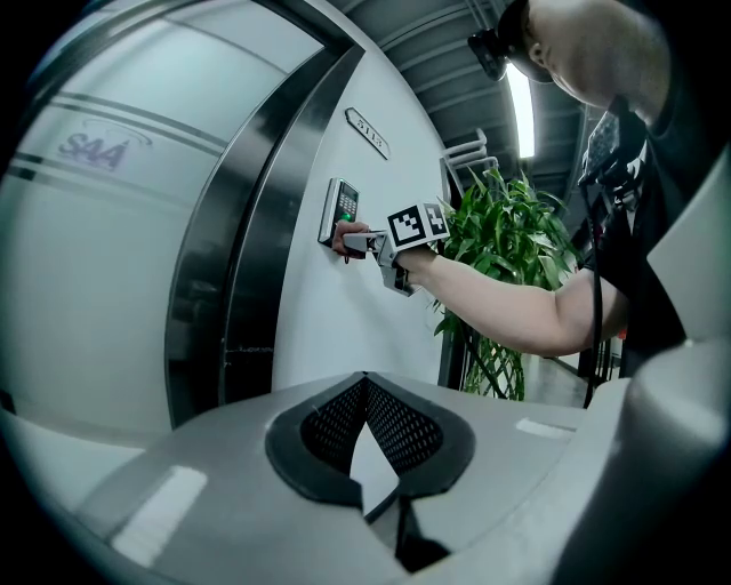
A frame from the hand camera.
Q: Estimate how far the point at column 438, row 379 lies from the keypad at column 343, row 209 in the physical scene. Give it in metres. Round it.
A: Approx. 1.18m.
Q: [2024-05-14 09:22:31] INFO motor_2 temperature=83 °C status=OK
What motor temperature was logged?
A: The logged temperature of motor_2 was 83 °C.
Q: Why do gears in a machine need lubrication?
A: Lubrication reduces friction and wear between the gear teeth and helps keep them cool.
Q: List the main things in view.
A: Person, keypad, room sign, plant, glass panel, gripper
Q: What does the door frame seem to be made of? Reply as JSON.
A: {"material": "metal"}
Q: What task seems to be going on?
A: Someone seems to be using an access device on the wall beside a door.
